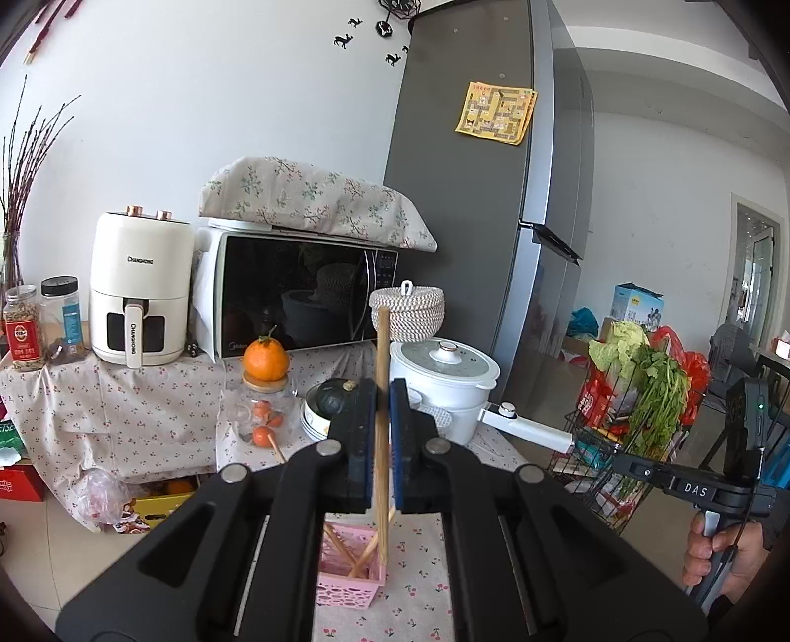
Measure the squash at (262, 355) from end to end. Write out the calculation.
Real span ~ 7.5 cm
Edge pixels: (256, 339), (273, 381)
Span in pixels = sqrt((273 - 256)**2 + (381 - 339)**2) = 45 px
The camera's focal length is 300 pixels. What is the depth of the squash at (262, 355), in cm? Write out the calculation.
Depth = focal length * real span / span in pixels = 300 * 7.5 / 45 = 50.0 cm
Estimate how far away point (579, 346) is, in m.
2.301
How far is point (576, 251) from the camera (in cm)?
106.9
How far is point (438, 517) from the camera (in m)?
0.400
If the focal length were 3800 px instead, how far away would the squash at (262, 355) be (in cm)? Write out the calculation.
Depth = focal length * real span / span in pixels = 3800 * 7.5 / 45 = 633.3 cm
